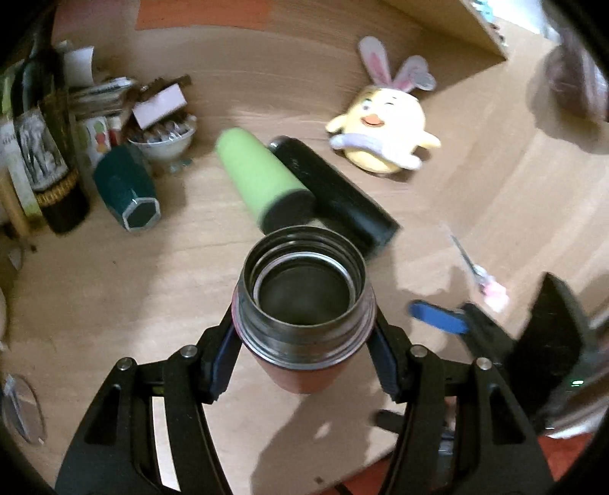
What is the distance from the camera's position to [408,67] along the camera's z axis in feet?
1.093

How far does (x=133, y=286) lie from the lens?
0.572ft

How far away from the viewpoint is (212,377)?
6.8cm

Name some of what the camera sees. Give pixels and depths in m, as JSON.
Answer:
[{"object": "red cup", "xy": [304, 365], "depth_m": 0.074}, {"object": "wooden desk", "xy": [114, 304], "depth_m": 0.156}, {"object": "green cup", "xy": [262, 179], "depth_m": 0.230}, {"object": "teal cup", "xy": [127, 186], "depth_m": 0.177}, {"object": "yellow plush chick", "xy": [380, 129], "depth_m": 0.351}, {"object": "bowl", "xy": [163, 141], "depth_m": 0.245}]

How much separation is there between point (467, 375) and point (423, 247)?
0.989ft

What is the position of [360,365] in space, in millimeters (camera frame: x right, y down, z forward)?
(51, 109, 190)

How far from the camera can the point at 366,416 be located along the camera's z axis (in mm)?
158

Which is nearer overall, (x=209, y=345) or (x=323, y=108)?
(x=209, y=345)

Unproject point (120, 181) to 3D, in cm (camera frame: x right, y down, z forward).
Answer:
(-18.6, -6.5, 17.5)

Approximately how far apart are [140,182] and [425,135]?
0.431m

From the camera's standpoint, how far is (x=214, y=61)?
10.32 inches

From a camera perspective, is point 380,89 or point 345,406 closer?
point 345,406

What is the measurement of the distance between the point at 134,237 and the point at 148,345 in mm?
123

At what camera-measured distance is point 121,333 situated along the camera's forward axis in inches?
5.64

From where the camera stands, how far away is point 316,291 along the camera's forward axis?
10.0 cm

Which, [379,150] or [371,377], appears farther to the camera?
[379,150]

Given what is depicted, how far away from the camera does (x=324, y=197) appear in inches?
10.12
